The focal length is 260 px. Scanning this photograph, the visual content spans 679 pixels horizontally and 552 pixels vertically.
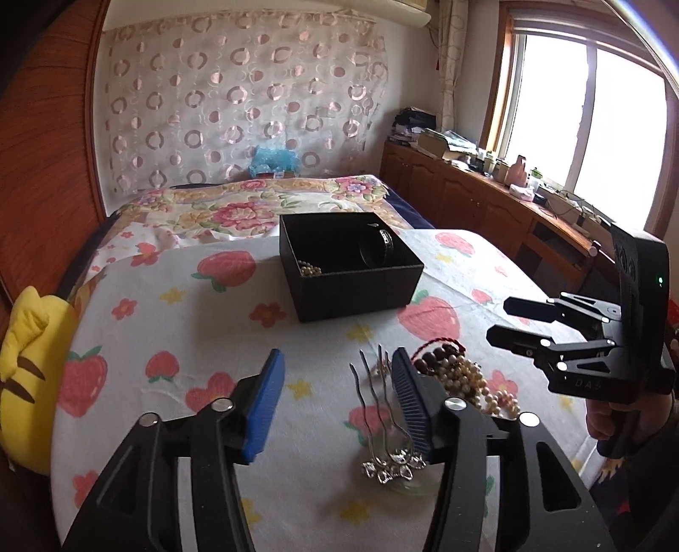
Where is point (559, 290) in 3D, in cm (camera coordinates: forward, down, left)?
(121.8, 0.8, -139.7)

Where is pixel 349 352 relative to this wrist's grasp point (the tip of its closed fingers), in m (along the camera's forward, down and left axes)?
(0.100, 0.022, -0.009)

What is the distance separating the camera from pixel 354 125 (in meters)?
1.848

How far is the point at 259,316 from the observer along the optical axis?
0.248 meters

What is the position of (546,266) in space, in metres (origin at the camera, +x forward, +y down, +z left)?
(1.287, -0.145, -1.334)

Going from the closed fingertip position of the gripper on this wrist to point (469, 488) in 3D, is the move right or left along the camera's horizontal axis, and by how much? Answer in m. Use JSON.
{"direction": "right", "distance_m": 0.030}

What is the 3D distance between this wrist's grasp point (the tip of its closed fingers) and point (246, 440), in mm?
74

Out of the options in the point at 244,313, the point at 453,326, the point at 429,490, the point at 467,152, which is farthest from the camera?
the point at 467,152

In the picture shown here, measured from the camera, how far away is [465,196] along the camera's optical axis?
142.5cm

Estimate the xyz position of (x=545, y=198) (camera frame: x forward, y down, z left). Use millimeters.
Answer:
(1161, -553, -1269)

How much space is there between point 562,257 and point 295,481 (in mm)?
1380

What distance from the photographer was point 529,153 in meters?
1.360

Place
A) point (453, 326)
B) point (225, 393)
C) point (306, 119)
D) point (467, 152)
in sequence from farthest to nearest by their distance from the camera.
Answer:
1. point (306, 119)
2. point (467, 152)
3. point (453, 326)
4. point (225, 393)

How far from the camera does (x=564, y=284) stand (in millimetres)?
1173

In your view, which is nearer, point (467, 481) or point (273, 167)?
point (467, 481)

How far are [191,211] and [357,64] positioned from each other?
1710 millimetres

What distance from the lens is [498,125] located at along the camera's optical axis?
145.3 centimetres

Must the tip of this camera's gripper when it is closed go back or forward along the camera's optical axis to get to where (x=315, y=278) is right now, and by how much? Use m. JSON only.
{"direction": "forward", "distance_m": 0.086}

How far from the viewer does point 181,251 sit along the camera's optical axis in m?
0.315

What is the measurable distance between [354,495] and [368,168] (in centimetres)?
238.5

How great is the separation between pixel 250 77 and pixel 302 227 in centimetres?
188.2

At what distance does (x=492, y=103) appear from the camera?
4.403ft

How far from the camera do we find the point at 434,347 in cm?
24.5

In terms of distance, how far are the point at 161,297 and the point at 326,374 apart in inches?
8.00

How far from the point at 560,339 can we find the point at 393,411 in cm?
29.4

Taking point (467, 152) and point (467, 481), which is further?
point (467, 152)

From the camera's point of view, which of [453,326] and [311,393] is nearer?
[311,393]
